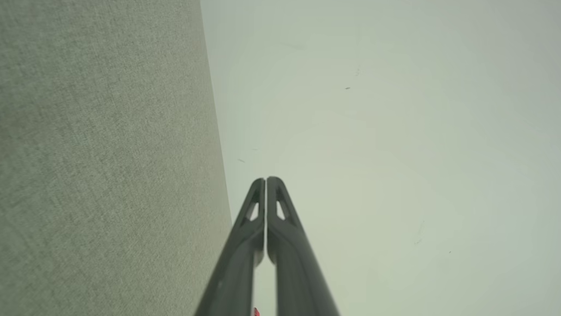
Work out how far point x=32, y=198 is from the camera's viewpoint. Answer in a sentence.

I'd estimate 0.123 meters.

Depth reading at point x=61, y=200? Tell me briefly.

0.139 meters or so.

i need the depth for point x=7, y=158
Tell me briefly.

Maybe 0.113 meters.

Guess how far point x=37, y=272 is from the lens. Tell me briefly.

Maybe 0.125 meters.

